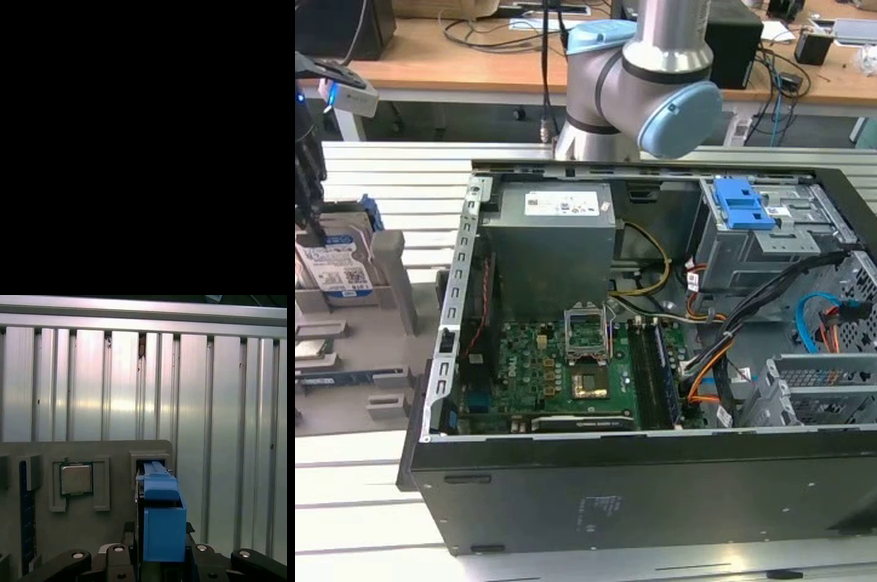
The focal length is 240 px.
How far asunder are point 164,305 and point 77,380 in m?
0.13

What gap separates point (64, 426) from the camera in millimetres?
271

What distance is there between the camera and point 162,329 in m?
0.28

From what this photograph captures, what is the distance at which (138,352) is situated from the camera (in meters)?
0.28

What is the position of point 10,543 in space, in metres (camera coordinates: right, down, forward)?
(-0.148, 0.117, 0.259)

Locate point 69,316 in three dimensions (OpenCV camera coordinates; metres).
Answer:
(-0.086, -0.140, 0.271)

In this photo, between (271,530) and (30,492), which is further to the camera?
(271,530)

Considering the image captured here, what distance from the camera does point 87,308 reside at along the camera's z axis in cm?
27.2

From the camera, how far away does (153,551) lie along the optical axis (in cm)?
11.6

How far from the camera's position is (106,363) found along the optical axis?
277 millimetres

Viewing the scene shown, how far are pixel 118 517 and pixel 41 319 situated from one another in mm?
242

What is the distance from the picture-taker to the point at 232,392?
0.28 m

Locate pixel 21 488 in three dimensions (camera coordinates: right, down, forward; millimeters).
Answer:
(-123, 50, 235)

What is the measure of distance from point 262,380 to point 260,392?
0.01 metres

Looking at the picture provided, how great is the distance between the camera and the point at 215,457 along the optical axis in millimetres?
279

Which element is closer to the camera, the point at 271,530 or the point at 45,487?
the point at 45,487

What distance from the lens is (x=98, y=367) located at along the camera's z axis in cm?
27.3

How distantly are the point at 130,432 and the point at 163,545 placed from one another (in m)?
0.17

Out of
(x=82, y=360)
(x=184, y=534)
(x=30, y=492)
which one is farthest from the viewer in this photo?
(x=82, y=360)

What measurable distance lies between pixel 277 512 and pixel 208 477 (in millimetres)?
95

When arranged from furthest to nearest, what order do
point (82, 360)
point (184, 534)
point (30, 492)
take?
point (82, 360) → point (30, 492) → point (184, 534)

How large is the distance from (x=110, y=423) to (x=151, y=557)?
180 mm

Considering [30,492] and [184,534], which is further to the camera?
[30,492]
